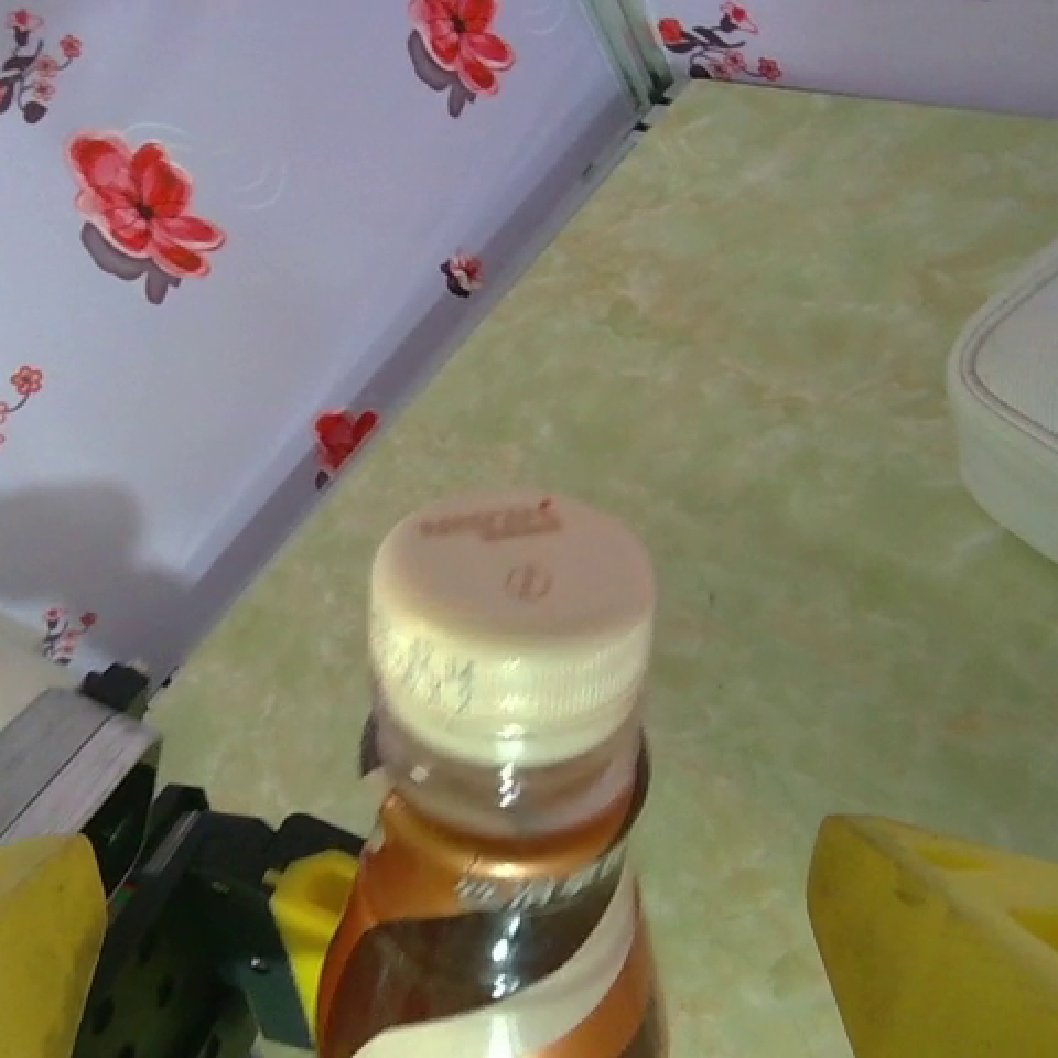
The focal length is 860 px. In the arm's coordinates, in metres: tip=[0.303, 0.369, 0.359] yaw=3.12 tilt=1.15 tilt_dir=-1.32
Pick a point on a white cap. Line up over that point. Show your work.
White cap: pixel (510, 607)
Going straight down, the gripper lands at: (488, 882)
Error right in the picture: about 0.016 m
Error up in the picture: about 0.019 m
Picture right, in the arm's axes = (cos(yaw), sin(yaw)) = (cos(3.12), sin(3.12)) = (-1.000, 0.022)
Picture up, in the arm's axes = (-sin(yaw), cos(yaw)) = (-0.022, -1.000)
Move = error right * picture right + error up * picture up = 0.016 * (-1.000, 0.022) + 0.019 * (-0.022, -1.000) = (-0.016, -0.019) m
New position = tip + move = (0.303, 0.369) + (-0.016, -0.019) = (0.287, 0.350) m
Length of the move = sqrt((-0.016)^2 + (-0.019)^2) = 0.025 m
Lined up before the move (within 0.02 m)? 0.025 >= 0.02, so no
